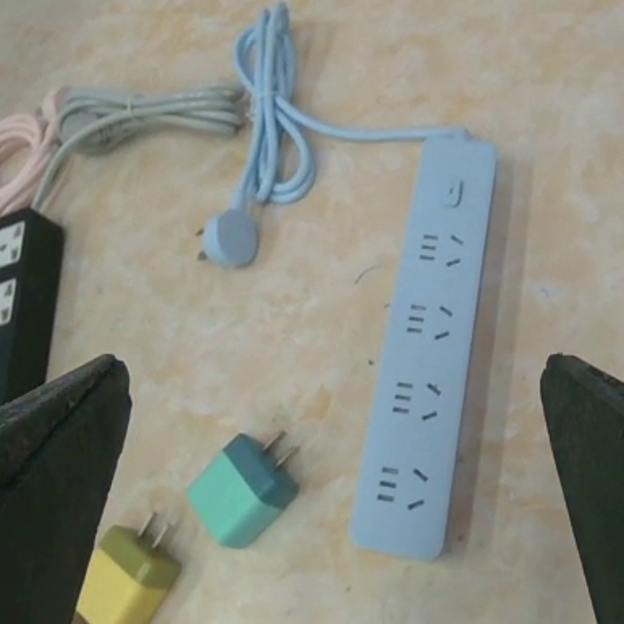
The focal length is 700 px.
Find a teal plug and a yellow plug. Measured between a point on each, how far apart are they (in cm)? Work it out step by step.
Teal plug: at (241, 490), depth ≈ 36.0 cm
Yellow plug: at (128, 584), depth ≈ 36.0 cm
Offset across the image ≈ 7.7 cm
Depth offset = 36.0 - 36.0 = 0.0 cm
Straight-line distance = sqrt(offset across the image^2 + depth offset^2) = sqrt(7.7^2 + 0.0^2) = 7.7 cm
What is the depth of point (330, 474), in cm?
37.6
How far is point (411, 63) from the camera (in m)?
0.497
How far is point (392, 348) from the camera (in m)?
0.356
